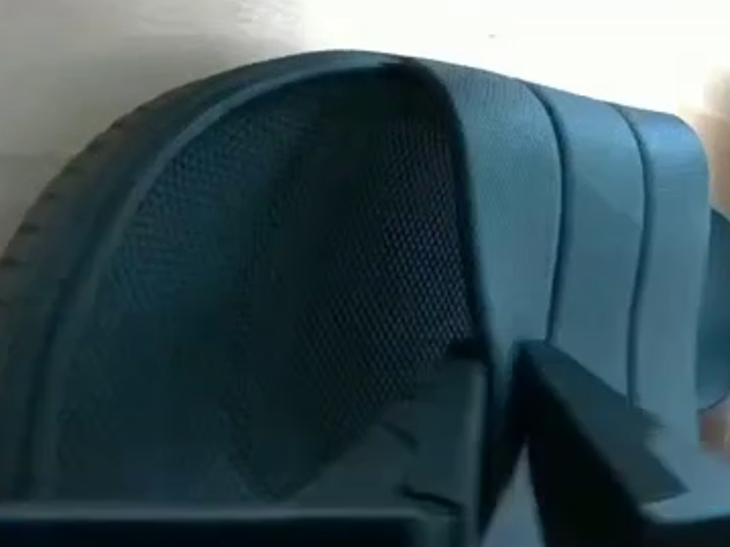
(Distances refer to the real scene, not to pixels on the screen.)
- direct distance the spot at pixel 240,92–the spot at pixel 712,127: 24.2cm
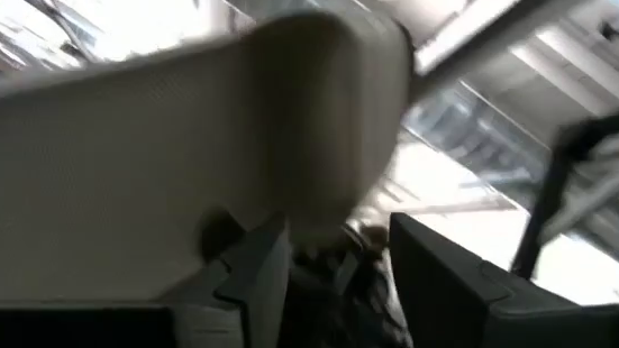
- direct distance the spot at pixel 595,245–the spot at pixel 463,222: 143.1cm
